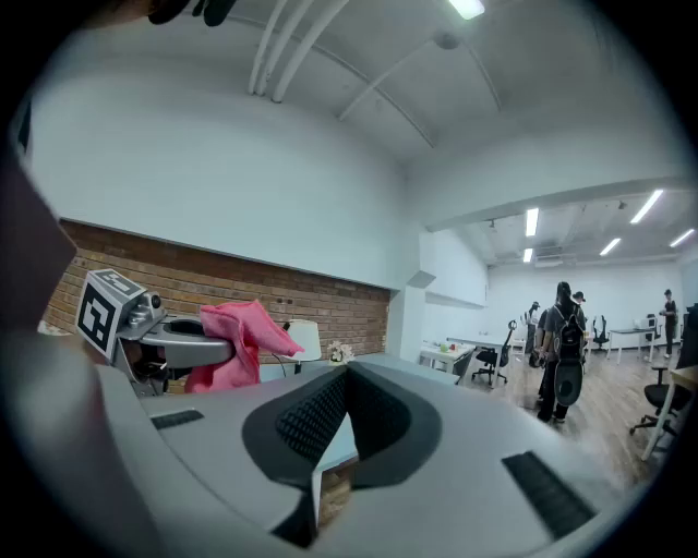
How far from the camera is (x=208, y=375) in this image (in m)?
0.145

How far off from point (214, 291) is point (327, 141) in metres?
1.471

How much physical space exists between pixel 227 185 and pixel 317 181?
2.069ft

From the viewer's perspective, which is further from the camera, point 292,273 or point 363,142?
point 363,142

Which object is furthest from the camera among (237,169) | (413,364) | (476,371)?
(476,371)

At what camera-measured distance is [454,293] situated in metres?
2.508

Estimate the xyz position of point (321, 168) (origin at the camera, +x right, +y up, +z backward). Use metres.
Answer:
(-0.216, 0.857, -1.147)

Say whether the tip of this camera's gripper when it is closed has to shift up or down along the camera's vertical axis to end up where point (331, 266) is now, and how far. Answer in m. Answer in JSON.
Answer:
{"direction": "up", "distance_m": 0.128}

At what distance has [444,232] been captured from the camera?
8.221 feet

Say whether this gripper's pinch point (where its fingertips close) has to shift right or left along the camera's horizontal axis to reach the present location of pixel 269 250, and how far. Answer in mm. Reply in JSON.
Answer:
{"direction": "left", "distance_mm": 458}

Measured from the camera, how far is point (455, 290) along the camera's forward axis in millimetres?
2553

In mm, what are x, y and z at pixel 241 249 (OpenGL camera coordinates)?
(-594, 156, -813)

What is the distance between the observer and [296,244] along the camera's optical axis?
101.1cm

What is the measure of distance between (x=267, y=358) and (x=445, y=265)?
2601 mm

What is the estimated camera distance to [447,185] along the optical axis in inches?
56.07

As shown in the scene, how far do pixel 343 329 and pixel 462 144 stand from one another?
88.83 inches

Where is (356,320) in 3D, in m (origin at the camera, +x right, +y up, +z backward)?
(0.066, -0.391, -1.431)

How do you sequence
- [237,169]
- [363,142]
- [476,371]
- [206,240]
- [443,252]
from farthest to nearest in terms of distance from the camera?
[476,371] > [443,252] > [363,142] > [237,169] > [206,240]

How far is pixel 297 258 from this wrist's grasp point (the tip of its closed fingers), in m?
0.972

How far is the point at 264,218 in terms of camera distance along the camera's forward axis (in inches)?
35.31

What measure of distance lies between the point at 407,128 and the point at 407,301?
6.147ft

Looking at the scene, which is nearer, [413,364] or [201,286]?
[201,286]

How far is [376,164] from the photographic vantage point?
1.561 m

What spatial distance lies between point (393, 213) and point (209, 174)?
1.602m

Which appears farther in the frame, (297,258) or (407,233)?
(407,233)

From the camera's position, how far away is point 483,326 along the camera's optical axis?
4142 mm

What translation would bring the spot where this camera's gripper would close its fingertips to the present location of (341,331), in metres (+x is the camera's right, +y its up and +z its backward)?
(-0.049, -0.407, -1.228)
